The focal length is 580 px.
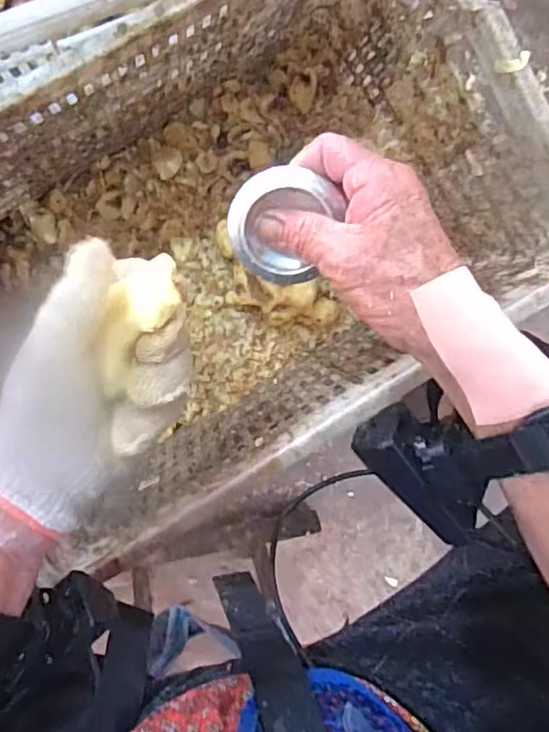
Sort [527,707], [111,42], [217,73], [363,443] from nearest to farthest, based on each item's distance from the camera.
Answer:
[363,443]
[527,707]
[111,42]
[217,73]

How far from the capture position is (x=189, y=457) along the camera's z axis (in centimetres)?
56.5

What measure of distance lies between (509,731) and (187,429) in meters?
0.393

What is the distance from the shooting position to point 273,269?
308 mm

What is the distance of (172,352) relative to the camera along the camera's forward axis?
0.295m

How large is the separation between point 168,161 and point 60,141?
149 millimetres

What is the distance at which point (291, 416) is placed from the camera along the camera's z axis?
0.504 meters

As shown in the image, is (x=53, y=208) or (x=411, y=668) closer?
(x=411, y=668)

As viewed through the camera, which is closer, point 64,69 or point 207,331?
point 64,69

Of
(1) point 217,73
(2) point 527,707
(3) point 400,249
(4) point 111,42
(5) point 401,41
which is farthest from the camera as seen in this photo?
(1) point 217,73

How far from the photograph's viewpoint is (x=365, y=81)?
61.7 centimetres

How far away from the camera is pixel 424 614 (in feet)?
1.331

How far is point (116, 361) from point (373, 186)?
0.152 m

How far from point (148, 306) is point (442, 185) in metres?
0.453

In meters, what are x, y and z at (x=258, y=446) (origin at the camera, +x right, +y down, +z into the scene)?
(-0.016, 0.063, 0.489)

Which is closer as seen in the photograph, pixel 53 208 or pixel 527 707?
pixel 527 707

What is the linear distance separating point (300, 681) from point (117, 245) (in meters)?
0.452

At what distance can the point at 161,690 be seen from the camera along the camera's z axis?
41.5cm

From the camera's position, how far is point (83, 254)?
0.837ft

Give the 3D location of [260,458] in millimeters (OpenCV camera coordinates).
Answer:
(-13, 68, 459)

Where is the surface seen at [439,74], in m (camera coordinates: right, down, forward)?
(0.150, -0.269, 0.521)

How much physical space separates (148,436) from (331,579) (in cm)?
55.0

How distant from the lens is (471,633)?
0.381 meters
